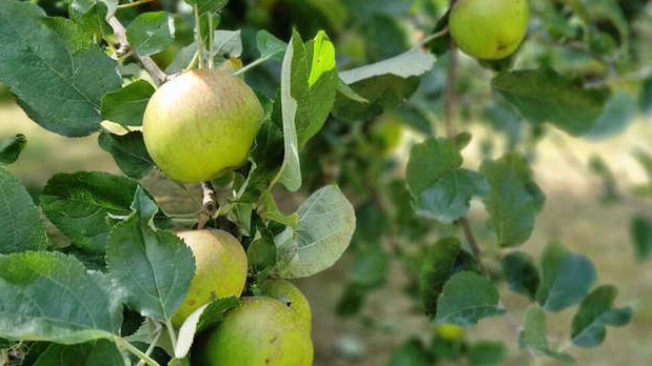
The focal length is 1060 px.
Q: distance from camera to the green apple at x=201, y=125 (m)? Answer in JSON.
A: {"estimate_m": 0.499}
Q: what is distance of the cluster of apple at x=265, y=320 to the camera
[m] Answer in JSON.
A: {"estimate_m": 0.504}
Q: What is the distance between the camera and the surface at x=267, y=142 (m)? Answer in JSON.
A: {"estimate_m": 0.545}
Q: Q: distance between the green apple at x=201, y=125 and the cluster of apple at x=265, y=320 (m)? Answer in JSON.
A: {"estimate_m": 0.097}
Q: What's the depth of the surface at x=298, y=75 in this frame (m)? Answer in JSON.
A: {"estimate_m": 0.507}
